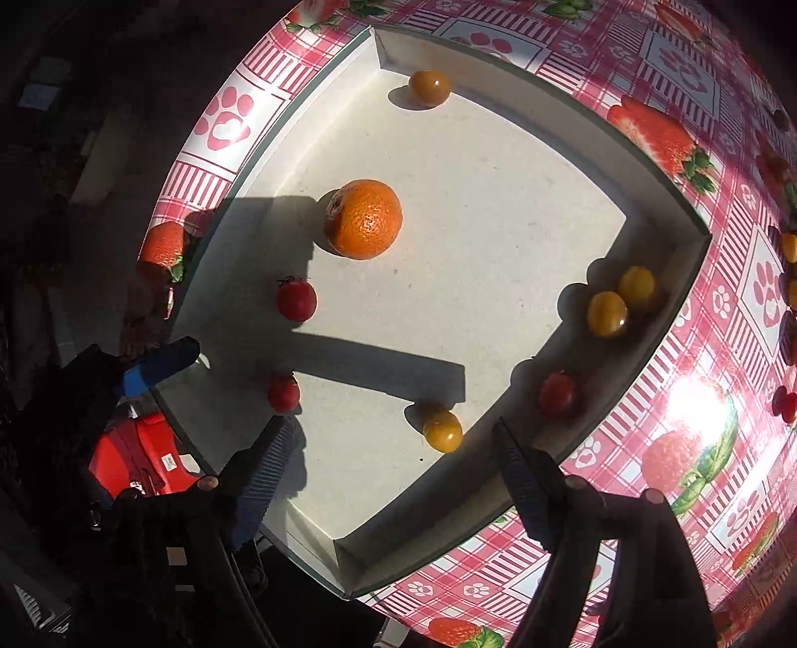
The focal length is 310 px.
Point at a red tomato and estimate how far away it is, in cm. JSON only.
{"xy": [297, 300], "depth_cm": 14.8}
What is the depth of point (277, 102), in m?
0.151
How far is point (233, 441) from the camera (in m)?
0.196
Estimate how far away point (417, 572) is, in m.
0.168
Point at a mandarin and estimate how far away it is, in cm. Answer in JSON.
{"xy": [363, 212], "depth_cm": 11.8}
